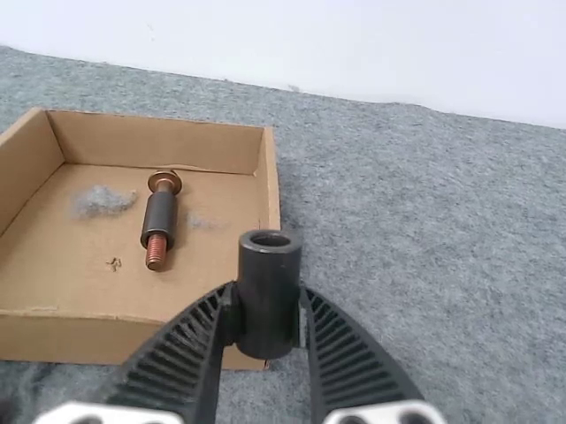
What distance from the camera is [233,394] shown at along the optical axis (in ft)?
0.651

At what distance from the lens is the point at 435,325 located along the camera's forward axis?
25.7cm

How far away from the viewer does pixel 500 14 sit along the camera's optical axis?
0.442m

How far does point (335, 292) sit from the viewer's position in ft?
0.891

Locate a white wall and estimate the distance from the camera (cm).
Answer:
(354, 43), 48.4 cm

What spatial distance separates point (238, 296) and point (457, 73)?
1.580ft

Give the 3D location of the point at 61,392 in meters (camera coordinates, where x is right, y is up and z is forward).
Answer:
(-0.109, -0.092, 0.200)

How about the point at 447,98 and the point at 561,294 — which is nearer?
the point at 561,294

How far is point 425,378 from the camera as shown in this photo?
0.233 meters

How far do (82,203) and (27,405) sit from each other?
0.529 feet

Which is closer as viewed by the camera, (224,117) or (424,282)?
(424,282)

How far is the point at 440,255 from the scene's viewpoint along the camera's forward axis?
30.6cm

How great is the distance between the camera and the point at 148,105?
17.92 inches

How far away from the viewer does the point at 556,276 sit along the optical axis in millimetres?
299

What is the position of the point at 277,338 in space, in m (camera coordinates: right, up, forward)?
(-0.001, -0.040, 0.122)

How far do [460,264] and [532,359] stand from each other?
3.01 inches

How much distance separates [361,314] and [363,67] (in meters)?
0.352
